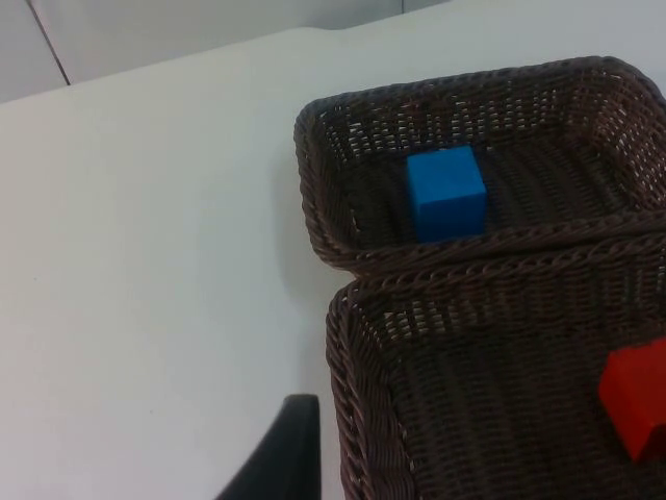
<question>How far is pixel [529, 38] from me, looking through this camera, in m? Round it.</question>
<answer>0.69 meters</answer>
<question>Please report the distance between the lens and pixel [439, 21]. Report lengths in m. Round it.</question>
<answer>0.73 meters</answer>
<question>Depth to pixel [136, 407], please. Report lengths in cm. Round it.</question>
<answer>44 centimeters</answer>
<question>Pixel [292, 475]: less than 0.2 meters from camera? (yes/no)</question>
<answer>yes</answer>
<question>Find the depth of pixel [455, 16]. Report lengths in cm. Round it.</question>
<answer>73 centimeters</answer>
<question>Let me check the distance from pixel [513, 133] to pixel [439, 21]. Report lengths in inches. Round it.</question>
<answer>9 inches</answer>
